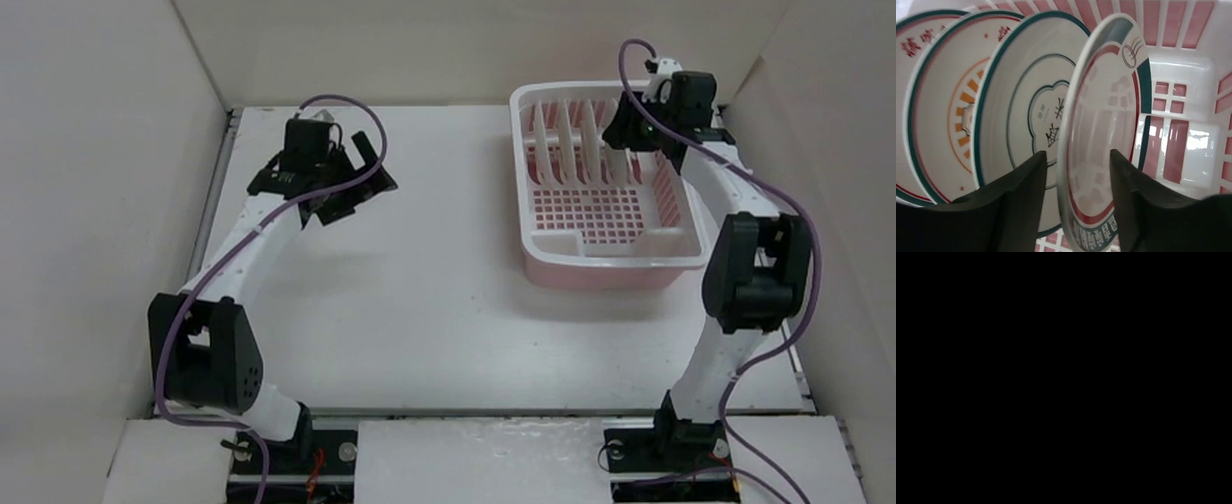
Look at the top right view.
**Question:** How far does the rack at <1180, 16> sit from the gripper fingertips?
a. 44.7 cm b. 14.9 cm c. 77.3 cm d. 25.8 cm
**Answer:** b

